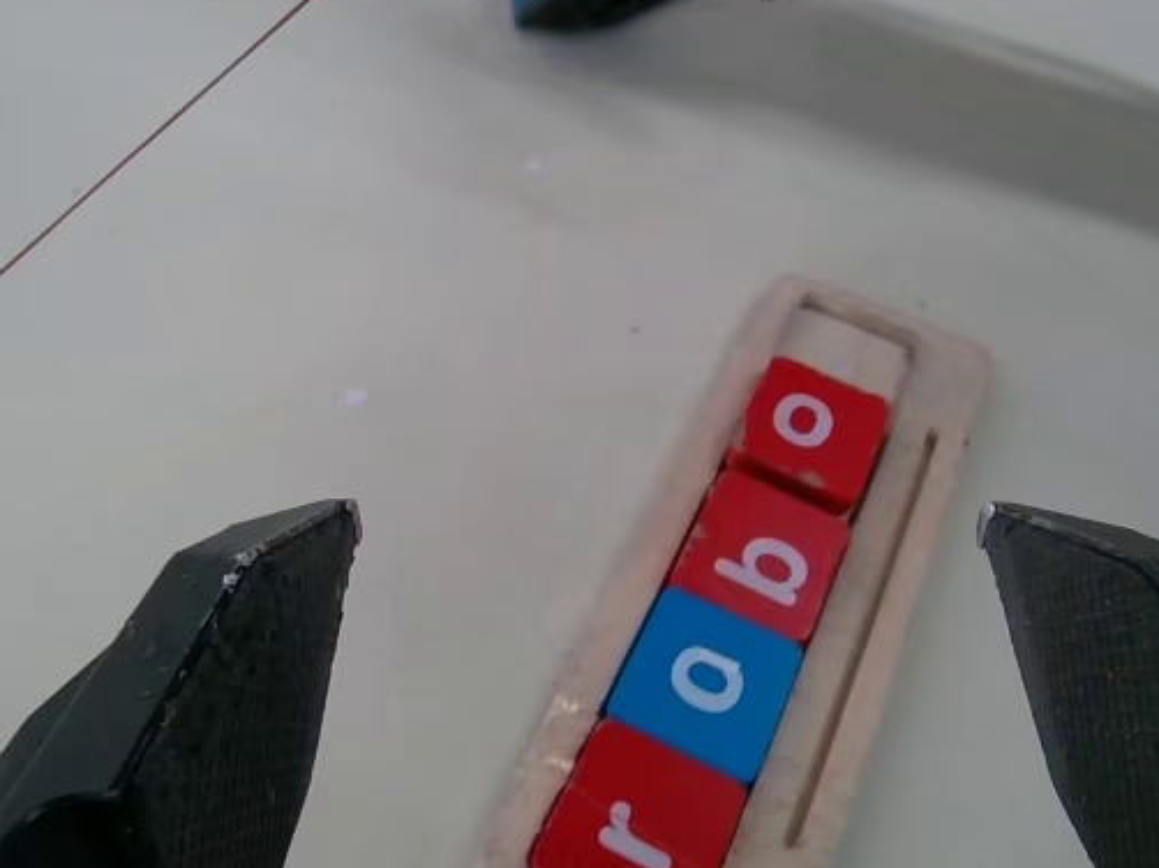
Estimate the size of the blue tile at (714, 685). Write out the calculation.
Real size ≈ 3.0 cm
Edge pixels: (634, 645), (779, 717)
Size in pixels = √((779 − 634)² + (717 − 645)²) = 162 px
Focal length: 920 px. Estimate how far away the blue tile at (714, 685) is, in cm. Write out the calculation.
Distance = focal length × real size / size in pixels = 920 × 3.0 / 162 = 17.0 cm
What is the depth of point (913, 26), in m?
0.295
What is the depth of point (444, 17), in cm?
27.5
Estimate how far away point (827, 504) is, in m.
0.200
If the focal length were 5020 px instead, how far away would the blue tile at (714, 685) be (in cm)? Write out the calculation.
Distance = focal length × real size / size in pixels = 5020 × 3.0 / 162 = 93.0 cm
